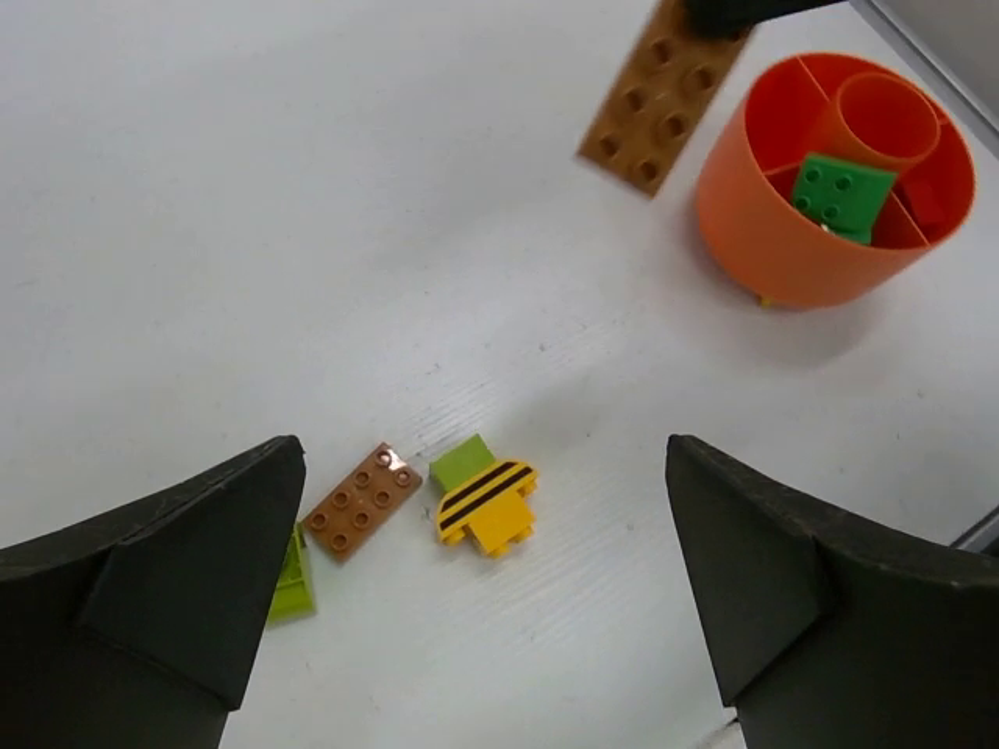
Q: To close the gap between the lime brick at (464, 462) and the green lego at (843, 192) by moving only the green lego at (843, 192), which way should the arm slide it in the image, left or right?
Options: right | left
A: left
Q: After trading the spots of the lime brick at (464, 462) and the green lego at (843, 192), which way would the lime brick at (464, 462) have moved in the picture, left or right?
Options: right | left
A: right
